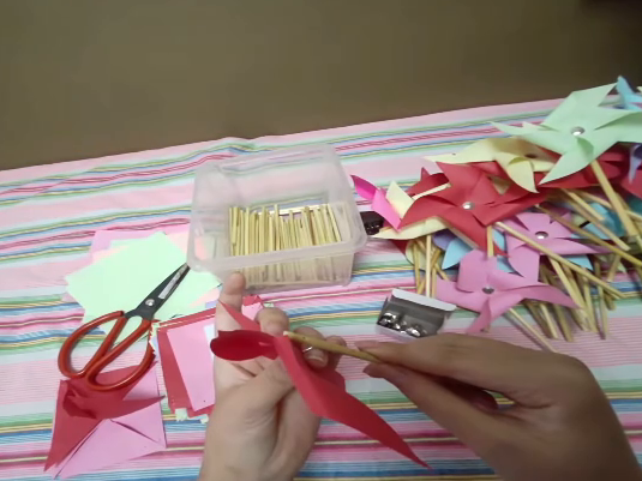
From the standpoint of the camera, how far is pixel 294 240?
467 millimetres

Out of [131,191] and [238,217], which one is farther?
[131,191]

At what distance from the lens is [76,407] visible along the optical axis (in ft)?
0.914

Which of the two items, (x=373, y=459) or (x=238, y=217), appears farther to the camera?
(x=238, y=217)

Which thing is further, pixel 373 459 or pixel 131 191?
pixel 131 191

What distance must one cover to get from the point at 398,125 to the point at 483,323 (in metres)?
0.450

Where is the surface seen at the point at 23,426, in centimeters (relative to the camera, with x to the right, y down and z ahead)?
(-27.4, 22.9, 30.6)

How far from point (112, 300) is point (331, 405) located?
0.358 metres

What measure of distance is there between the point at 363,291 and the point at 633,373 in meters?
0.229

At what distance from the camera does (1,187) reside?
59.6 centimetres

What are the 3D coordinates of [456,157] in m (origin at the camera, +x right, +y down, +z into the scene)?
(0.130, -0.109, 0.418)

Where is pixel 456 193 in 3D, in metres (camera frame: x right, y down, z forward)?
(0.124, -0.058, 0.397)

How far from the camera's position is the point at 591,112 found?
0.365m

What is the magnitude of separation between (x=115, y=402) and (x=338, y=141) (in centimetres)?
56.5

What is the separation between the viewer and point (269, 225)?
0.486 m

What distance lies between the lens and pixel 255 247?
450 mm

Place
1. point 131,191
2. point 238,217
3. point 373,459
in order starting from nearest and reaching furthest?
point 373,459
point 238,217
point 131,191

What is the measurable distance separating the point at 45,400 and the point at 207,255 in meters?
0.254

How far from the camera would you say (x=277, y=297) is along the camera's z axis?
0.433 metres

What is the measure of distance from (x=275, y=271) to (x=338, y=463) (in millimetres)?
236

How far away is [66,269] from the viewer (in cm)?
43.6

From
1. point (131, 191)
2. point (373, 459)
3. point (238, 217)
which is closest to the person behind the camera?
point (373, 459)

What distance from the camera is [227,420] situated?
188 mm
